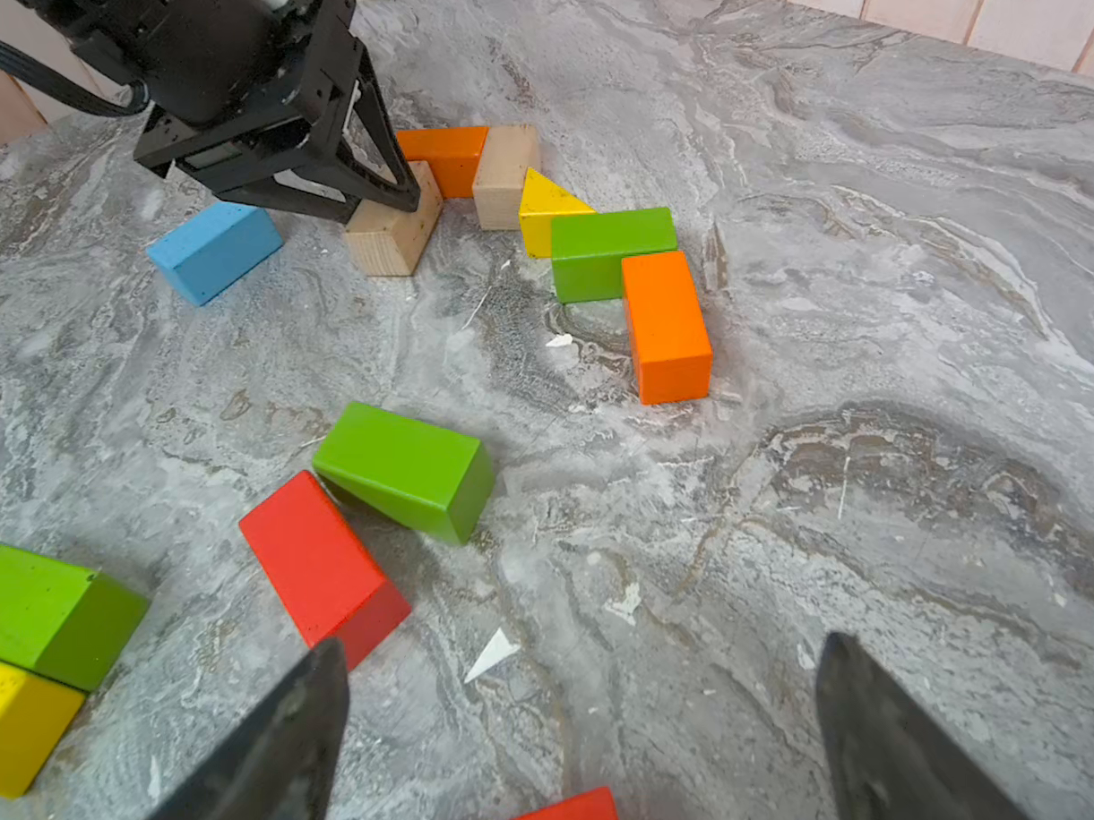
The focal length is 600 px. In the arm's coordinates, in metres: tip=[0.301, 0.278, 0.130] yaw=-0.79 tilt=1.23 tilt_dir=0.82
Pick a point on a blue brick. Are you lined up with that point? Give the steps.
Blue brick: pixel (230, 237)
Going straight down, the gripper lands at: (627, 800)
Gap right in the image: about -0.207 m
Gap up in the image: about 0.229 m
Image right, in the arm's axes = (cos(yaw), sin(yaw)) = (cos(-0.79), sin(-0.79)) = (0.704, -0.710)
Image up, in the arm's axes = (-sin(yaw), cos(yaw)) = (0.710, 0.704)
Move = gap right * image right + gap up * image up = -0.207 * (0.704, -0.710) + 0.229 * (0.710, 0.704) = (0.017, 0.308) m
Target = tip + move = (0.301, 0.278) + (0.017, 0.308) = (0.318, 0.586) m
Length of the move = sqrt(0.017^2 + 0.308^2) = 0.308 m
Lined up (within 0.02 m)? 0.308 >= 0.02, so no
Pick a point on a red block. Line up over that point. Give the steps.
Red block: pixel (331, 585)
Going straight down, the gripper lands at: (627, 800)
Gap right in the image: about -0.094 m
Gap up in the image: about 0.049 m
Image right, in the arm's axes = (cos(yaw), sin(yaw)) = (cos(-0.79), sin(-0.79)) = (0.704, -0.710)
Image up, in the arm's axes = (-sin(yaw), cos(yaw)) = (0.710, 0.704)
Move = gap right * image right + gap up * image up = -0.094 * (0.704, -0.710) + 0.049 * (0.710, 0.704) = (-0.031, 0.101) m
Target = tip + move = (0.301, 0.278) + (-0.031, 0.101) = (0.270, 0.379) m
Length of the move = sqrt((-0.031)^2 + 0.101^2) = 0.106 m
Lined up already (within 0.02 m)? 0.106 >= 0.02, so no
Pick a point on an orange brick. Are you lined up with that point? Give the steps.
Orange brick: pixel (666, 323)
Going straight down, the gripper lands at: (627, 800)
Gap right in the image: about 0.023 m
Gap up in the image: about 0.148 m
Image right, in the arm's axes = (cos(yaw), sin(yaw)) = (cos(-0.79), sin(-0.79)) = (0.704, -0.710)
Image up, in the arm's axes = (-sin(yaw), cos(yaw)) = (0.710, 0.704)
Move = gap right * image right + gap up * image up = 0.023 * (0.704, -0.710) + 0.148 * (0.710, 0.704) = (0.121, 0.088) m
Target = tip + move = (0.301, 0.278) + (0.121, 0.088) = (0.422, 0.366) m
Length of the move = sqrt(0.121^2 + 0.088^2) = 0.150 m
Lined up (within 0.02 m)? 0.150 >= 0.02, so no
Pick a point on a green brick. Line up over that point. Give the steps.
Green brick: pixel (45, 614)
Going straight down, the gripper lands at: (627, 800)
Gap right in the image: about -0.190 m
Gap up in the image: about 0.042 m
Image right, in the arm's axes = (cos(yaw), sin(yaw)) = (cos(-0.79), sin(-0.79)) = (0.704, -0.710)
Image up, in the arm's axes = (-sin(yaw), cos(yaw)) = (0.710, 0.704)
Move = gap right * image right + gap up * image up = -0.190 * (0.704, -0.710) + 0.042 * (0.710, 0.704) = (-0.104, 0.164) m
Target = tip + move = (0.301, 0.278) + (-0.104, 0.164) = (0.197, 0.442) m
Length of the move = sqrt((-0.104)^2 + 0.164^2) = 0.194 m
Lined up already (within 0.02 m)? 0.194 >= 0.02, so no
